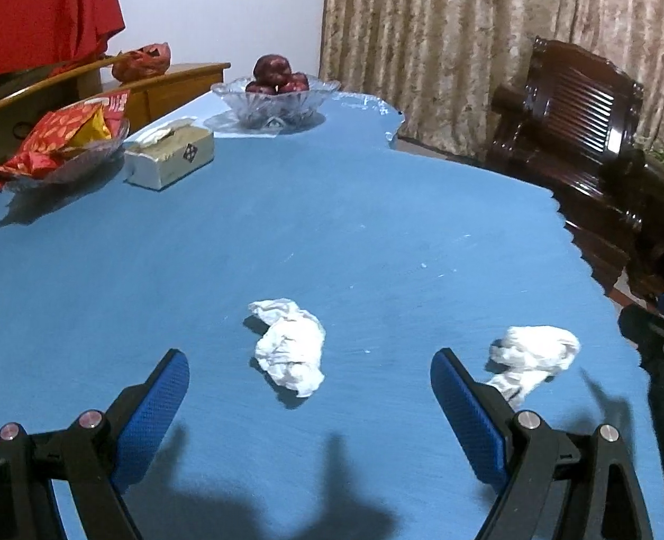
Question: How far back from the lens is the worktop located at [254, 248]?
[A] 0.31 meters [B] 0.15 meters [C] 0.08 meters [D] 0.04 meters
Answer: [A] 0.31 meters

Question: Tell me by how much the crumpled tissue located at [290, 345] is farther from the camera than pixel [476, 421].
[A] 0.06 meters [B] 0.03 meters [C] 0.12 meters [D] 0.02 meters
Answer: [C] 0.12 meters

Question: Distance of pixel [538, 299] from the lens?
[A] 0.54 meters [B] 1.88 meters [C] 1.00 meters [D] 0.29 meters
Answer: [D] 0.29 meters

